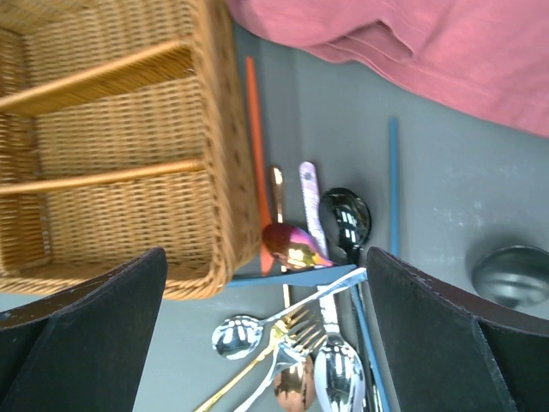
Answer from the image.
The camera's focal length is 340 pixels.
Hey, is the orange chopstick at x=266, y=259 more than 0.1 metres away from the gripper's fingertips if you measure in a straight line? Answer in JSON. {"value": true}
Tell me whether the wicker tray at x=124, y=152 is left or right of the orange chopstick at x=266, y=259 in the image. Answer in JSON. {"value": "left"}
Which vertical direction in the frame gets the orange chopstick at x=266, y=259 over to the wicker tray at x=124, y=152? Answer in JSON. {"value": "up"}
